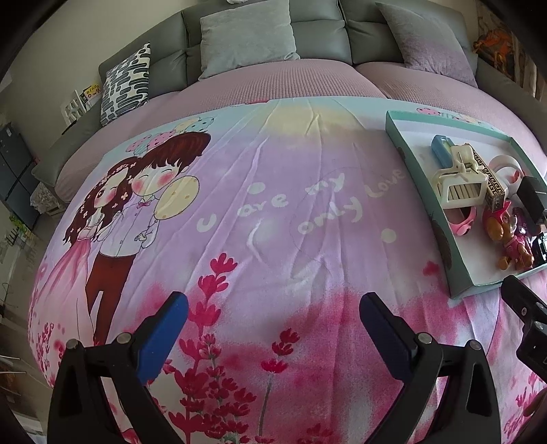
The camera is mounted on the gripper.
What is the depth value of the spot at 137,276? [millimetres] It's about 175 millimetres away.
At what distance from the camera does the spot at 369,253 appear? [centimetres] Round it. 15 centimetres.
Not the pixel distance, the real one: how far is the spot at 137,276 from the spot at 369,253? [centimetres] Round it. approx 21 centimetres
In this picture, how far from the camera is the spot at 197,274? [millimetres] It's roughly 165 millimetres from the lens.
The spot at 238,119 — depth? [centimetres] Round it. Roughly 31 centimetres.
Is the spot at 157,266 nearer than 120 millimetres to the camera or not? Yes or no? No
